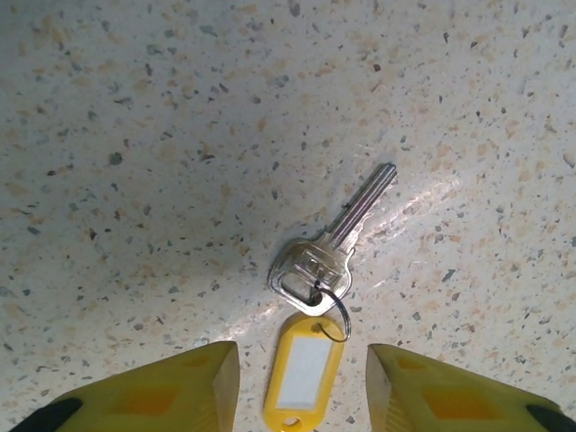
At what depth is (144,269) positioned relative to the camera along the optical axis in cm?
11.4

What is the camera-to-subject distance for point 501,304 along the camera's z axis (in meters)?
0.13

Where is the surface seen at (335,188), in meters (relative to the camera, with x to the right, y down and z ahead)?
(0.014, -0.008, 0.115)

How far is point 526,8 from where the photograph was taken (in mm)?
108

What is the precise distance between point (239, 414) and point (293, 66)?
0.12m

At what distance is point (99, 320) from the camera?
11.6 cm

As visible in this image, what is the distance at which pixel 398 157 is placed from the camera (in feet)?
0.38

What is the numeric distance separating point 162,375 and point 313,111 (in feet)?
0.25

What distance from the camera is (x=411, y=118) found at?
11.2cm

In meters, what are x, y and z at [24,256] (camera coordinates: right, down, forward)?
(-0.074, 0.011, 0.108)

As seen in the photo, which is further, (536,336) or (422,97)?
(536,336)

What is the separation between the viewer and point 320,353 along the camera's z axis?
0.420 feet

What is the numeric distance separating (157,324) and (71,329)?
25 mm

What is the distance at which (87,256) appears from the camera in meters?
0.11

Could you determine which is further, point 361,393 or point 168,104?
point 361,393

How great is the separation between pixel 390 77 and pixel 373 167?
1.02 inches

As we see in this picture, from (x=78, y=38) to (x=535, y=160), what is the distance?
13.8cm

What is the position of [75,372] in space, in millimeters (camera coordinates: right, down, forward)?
(-67, 49, 119)

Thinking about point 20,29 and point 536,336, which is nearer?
point 20,29

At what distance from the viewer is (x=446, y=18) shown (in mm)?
106

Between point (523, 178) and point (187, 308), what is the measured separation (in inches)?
4.58
